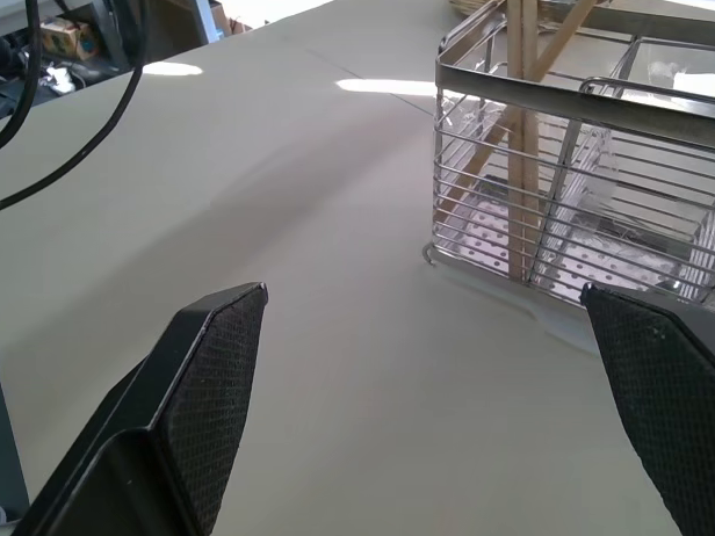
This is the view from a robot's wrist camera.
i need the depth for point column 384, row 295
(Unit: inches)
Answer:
11.8
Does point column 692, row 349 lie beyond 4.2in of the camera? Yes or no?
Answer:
No.
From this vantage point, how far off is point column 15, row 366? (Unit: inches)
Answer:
11.1
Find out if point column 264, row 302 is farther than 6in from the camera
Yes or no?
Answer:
No.
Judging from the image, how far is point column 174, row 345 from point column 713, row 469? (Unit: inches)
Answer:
3.1
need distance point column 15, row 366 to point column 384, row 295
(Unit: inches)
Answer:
9.3
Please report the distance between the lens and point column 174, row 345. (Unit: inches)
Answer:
2.7
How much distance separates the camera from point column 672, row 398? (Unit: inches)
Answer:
2.8
